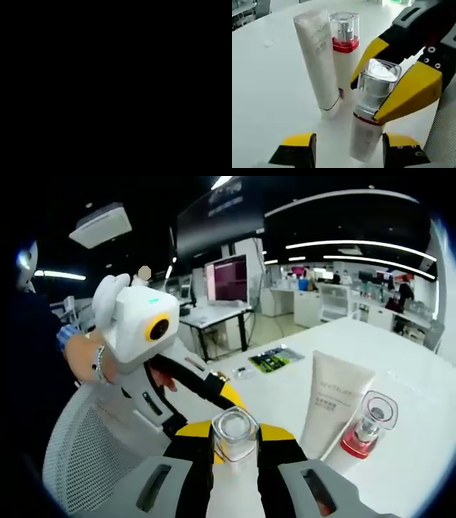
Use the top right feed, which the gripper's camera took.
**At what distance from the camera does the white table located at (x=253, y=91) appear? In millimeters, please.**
305 millimeters

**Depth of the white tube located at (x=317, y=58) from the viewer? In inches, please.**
6 inches

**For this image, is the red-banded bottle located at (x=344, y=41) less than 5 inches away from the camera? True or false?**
false

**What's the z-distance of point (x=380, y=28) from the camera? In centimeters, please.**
55 centimeters

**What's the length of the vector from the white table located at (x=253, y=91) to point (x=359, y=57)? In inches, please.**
11 inches

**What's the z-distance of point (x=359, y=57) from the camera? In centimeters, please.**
22 centimeters

